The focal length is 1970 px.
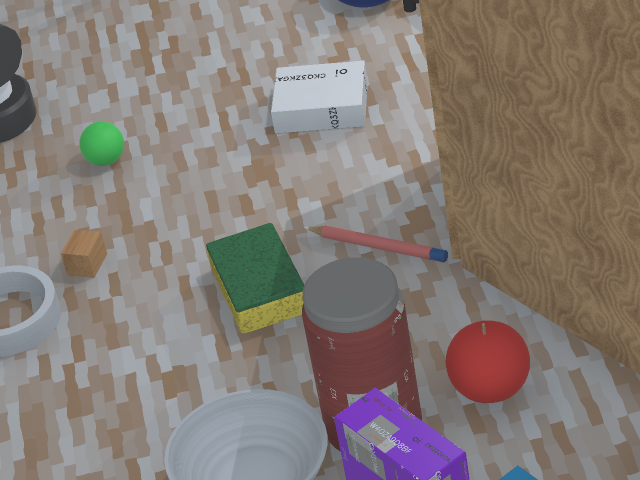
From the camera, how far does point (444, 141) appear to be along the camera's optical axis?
163.6 centimetres

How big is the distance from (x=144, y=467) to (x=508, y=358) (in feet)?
1.001

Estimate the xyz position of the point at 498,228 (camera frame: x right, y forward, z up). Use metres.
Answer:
(0.148, 1.635, 0.010)

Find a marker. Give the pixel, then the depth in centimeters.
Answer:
(380, 243), 174.0 centimeters

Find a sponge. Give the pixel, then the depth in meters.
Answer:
[256, 277], 1.694 meters

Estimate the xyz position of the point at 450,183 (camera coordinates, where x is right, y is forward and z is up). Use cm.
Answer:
(11.0, 166.5, 4.8)

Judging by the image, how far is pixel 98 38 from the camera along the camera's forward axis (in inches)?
81.53

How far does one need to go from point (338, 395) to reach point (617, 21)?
0.362 metres

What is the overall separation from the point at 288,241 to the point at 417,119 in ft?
0.662

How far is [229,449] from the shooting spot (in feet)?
5.180

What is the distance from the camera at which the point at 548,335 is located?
163.5 centimetres

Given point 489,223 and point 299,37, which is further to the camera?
point 299,37

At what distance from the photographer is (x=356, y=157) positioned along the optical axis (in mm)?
1854

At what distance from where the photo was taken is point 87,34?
2.080 m

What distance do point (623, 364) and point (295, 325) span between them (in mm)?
284

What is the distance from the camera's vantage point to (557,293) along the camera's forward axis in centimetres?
161.7

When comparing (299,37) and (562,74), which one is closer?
(562,74)

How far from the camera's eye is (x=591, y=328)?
5.267 feet

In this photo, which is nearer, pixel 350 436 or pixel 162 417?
pixel 350 436
